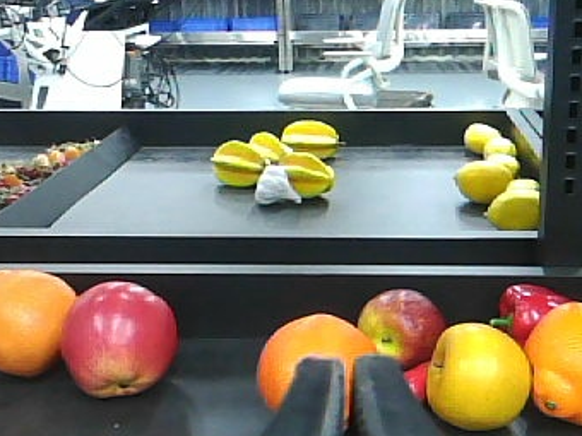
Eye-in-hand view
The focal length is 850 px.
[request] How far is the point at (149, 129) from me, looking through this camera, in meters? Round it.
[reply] 1.67 m
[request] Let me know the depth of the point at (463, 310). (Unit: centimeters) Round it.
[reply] 82 cm
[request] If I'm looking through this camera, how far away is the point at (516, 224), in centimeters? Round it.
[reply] 109 cm
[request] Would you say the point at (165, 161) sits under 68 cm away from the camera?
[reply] no
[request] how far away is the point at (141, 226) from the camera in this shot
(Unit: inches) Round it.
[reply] 47 in
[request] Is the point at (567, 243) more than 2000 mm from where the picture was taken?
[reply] no
